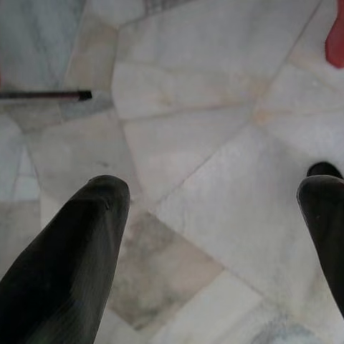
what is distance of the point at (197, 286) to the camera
27.7 in
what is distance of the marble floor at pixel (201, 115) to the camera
26.2 in
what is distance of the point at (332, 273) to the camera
3.0 in
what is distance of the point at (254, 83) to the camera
24.3 in
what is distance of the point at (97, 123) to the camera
30.3 in
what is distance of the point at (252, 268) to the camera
25.6 in
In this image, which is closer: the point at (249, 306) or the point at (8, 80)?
The point at (249, 306)
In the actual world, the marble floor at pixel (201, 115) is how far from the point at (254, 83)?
5.4 in
